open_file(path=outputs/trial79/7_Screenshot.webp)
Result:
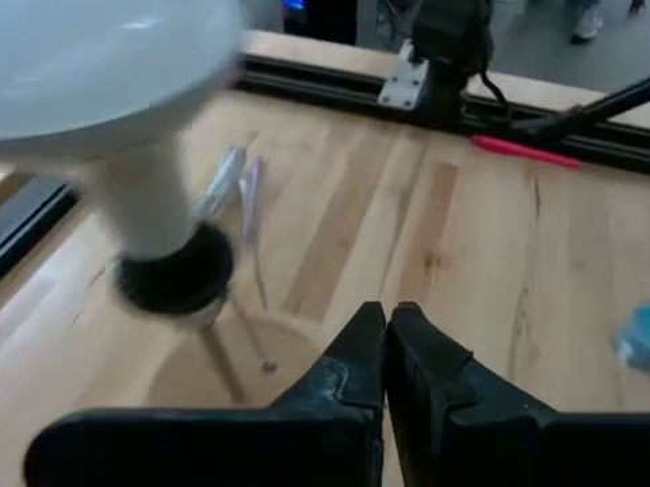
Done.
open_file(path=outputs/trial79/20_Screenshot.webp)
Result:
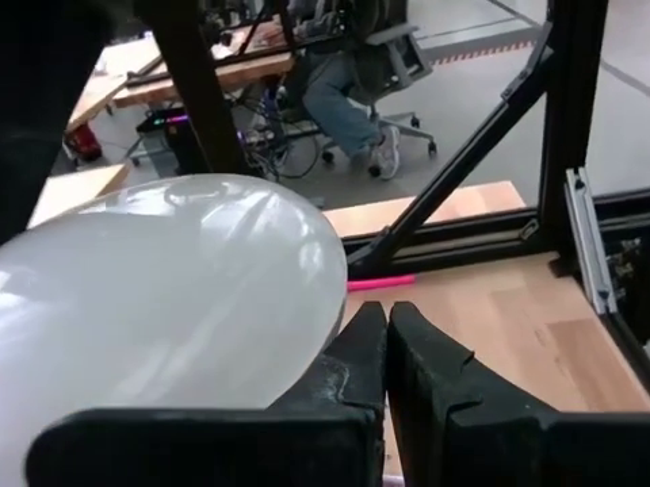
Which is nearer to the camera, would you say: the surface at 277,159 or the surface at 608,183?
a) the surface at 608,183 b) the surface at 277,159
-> a)
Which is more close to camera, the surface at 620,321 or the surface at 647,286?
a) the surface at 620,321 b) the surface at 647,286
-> a)
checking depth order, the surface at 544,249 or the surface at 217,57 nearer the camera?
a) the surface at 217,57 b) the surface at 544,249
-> b)
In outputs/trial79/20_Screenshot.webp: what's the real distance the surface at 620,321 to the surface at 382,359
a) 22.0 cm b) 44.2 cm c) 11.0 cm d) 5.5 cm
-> b)
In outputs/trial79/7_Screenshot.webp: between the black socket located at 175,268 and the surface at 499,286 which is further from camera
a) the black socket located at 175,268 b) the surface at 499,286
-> b)
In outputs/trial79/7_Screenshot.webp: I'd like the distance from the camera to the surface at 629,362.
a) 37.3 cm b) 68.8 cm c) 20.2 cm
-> a)
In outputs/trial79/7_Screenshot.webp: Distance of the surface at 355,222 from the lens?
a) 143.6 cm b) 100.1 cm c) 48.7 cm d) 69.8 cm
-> c)
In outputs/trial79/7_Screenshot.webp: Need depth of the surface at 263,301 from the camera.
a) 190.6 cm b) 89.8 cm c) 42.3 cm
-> c)
